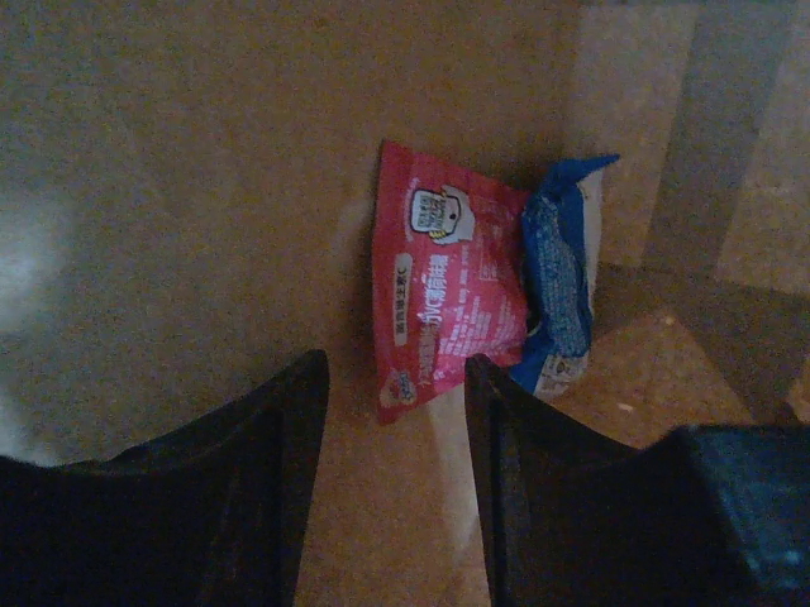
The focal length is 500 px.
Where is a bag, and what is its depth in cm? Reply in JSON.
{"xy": [563, 214], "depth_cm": 22.8}
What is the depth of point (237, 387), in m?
0.134
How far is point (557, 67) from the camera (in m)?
0.195
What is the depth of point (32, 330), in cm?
9.6
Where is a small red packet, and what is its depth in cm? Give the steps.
Location: (448, 290)
Endpoints: (448, 389), (451, 164)
Span in the image = sqrt((451 - 448)^2 + (389 - 164)^2) = 225 px
Physical span ≈ 8.8 cm
Distance = focal length * physical span / span in the image = 500 * 8.8 / 225 = 19.6 cm
